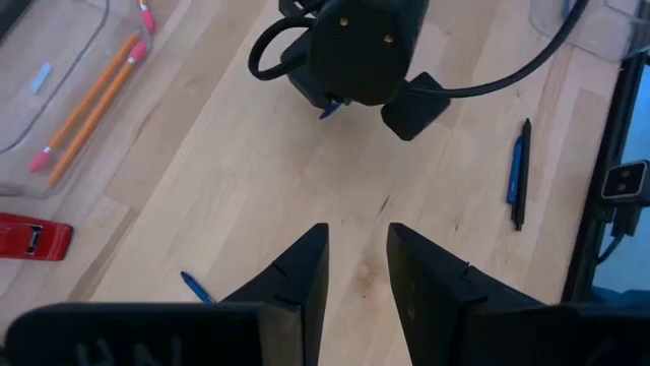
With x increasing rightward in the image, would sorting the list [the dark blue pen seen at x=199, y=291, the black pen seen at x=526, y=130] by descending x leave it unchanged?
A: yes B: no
B
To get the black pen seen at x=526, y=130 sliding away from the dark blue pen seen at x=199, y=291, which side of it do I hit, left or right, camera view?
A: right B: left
B
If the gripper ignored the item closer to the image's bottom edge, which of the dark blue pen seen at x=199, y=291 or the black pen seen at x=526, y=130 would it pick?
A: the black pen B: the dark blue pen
A
